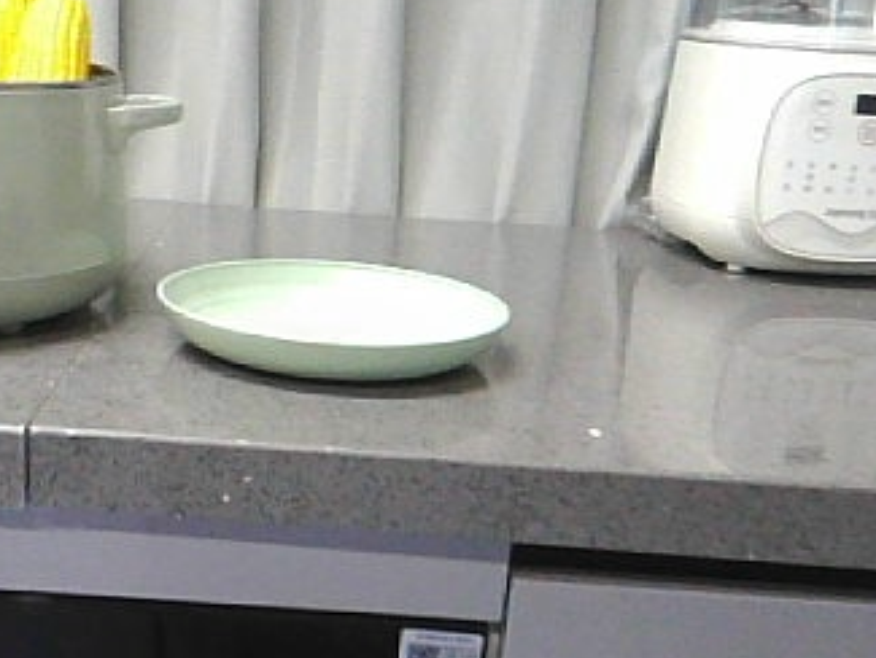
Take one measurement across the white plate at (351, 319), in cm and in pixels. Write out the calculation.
Physical size: about 18.5 cm
Endpoints: (173, 319), (508, 319)
Apparent size = 508 - 173 = 335 px
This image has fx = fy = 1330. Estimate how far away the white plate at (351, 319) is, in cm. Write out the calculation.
Depth = focal length * physical size / apparent size = 1330 * 18.5 / 335 = 73.4 cm
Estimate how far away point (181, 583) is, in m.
0.639
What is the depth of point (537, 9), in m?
1.134
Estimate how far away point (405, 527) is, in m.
0.611
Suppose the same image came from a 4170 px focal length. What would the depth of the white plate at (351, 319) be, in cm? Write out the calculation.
Depth = focal length * physical size / apparent size = 4170 * 18.5 / 335 = 230.3 cm
